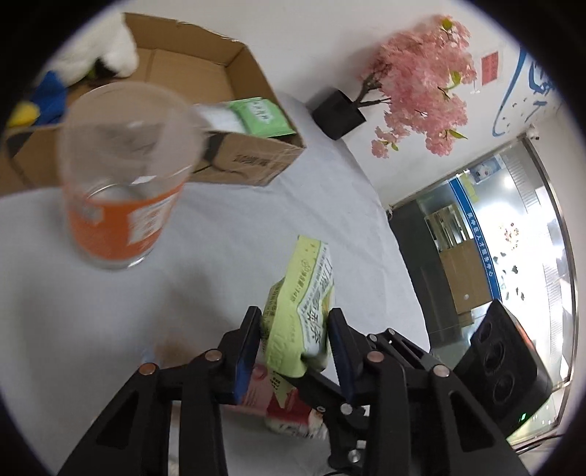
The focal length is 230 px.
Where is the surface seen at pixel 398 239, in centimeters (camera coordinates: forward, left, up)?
(228.4, -114.9, 13.9)

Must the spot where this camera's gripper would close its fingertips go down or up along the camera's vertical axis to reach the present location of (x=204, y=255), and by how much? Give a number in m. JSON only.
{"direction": "up", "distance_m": 0.032}

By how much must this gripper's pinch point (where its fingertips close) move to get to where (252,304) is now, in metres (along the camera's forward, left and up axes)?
(0.083, 0.040, -0.016)

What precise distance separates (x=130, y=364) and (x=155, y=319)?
0.042 metres

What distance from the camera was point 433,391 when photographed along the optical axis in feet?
0.184

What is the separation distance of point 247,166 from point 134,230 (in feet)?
0.534

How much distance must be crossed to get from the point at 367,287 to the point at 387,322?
0.288 feet

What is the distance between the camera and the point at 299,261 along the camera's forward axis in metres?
0.121

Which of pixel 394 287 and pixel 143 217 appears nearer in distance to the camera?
pixel 143 217

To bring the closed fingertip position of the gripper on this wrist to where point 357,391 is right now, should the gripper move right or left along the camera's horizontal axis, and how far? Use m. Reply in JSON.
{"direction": "right", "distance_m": 0.022}

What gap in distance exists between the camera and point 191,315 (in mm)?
167

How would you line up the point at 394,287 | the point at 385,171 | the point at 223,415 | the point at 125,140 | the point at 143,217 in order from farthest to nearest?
the point at 385,171 → the point at 394,287 → the point at 223,415 → the point at 143,217 → the point at 125,140

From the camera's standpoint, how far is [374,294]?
1.272ft

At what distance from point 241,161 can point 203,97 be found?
0.570 feet

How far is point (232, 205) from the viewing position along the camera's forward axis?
24.3 centimetres

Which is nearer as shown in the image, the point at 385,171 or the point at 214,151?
the point at 214,151

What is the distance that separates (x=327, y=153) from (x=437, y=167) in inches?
61.55

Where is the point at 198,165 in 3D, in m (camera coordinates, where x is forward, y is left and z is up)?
(0.195, 0.094, 0.085)

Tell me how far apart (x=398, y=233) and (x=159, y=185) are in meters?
2.510

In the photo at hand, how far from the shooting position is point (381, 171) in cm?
127.1

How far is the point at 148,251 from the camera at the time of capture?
0.150 meters

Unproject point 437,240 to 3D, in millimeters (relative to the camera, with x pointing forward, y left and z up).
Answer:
(1990, -1490, 124)

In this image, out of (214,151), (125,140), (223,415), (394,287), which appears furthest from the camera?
(394,287)

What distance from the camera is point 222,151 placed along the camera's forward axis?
19.3 cm

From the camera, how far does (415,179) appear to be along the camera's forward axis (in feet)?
5.331

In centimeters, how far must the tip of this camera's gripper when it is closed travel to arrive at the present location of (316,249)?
3.8

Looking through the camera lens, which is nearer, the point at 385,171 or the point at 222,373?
the point at 222,373
